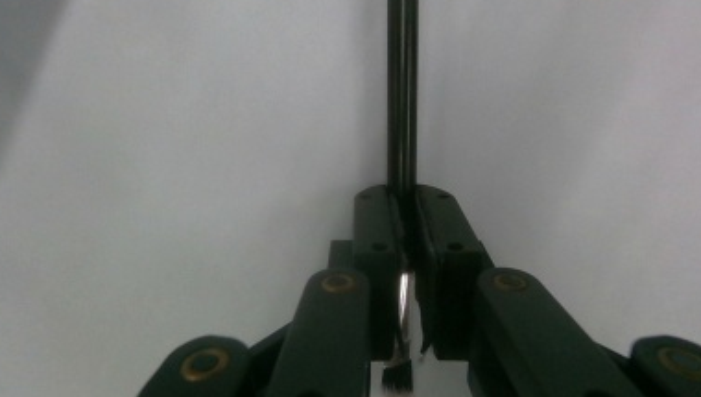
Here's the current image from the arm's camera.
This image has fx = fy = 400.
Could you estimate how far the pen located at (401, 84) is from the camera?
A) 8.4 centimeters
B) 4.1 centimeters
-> A
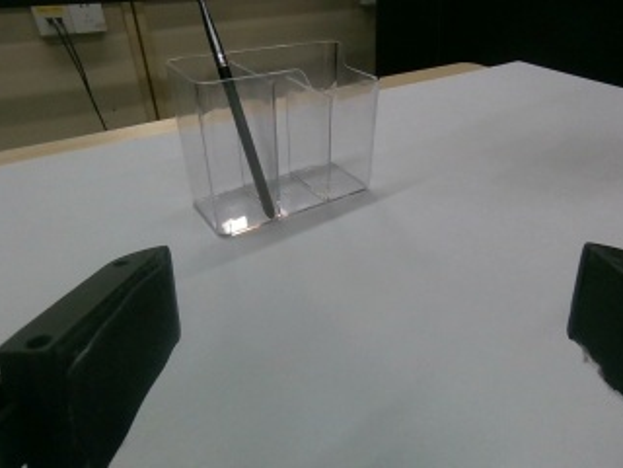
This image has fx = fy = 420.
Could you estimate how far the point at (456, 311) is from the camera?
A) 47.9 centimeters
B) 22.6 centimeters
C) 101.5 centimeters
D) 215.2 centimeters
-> B
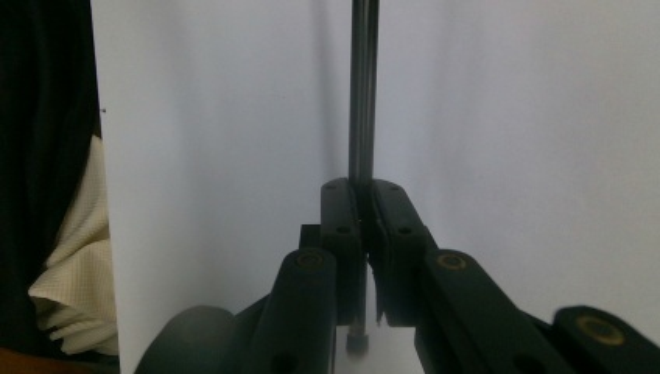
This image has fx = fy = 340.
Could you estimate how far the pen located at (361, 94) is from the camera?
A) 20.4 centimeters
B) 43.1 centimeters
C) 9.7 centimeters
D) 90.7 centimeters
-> C
